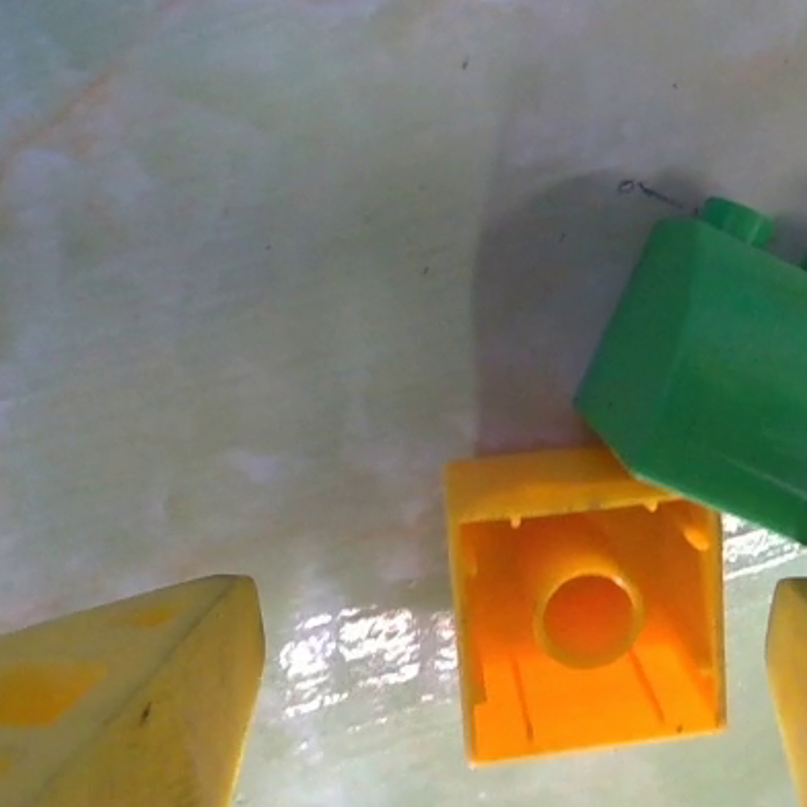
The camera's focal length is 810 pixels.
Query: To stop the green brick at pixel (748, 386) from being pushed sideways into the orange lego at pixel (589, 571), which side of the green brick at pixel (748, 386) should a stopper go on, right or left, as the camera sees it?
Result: left
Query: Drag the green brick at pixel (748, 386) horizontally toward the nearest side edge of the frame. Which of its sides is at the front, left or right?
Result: right
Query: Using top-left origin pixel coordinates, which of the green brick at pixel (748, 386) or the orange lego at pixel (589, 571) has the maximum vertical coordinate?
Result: the orange lego
